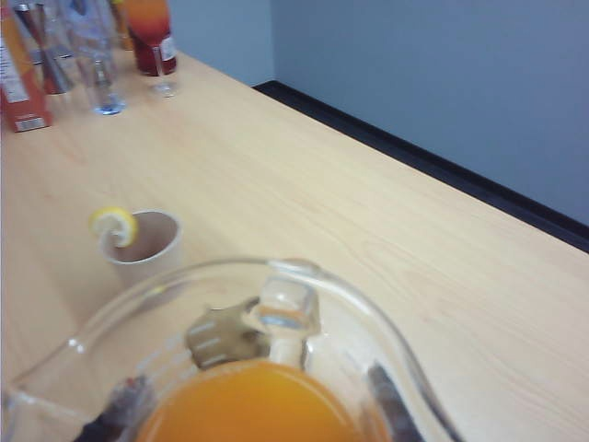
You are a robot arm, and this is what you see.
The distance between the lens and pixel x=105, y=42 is 758 mm.
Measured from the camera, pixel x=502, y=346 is 421 mm away.
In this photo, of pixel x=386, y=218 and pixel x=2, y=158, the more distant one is pixel x=2, y=158.
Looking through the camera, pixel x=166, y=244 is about 446 mm away.
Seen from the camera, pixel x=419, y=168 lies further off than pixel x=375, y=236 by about 1398 mm.
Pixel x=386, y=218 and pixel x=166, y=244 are 290 mm apart.
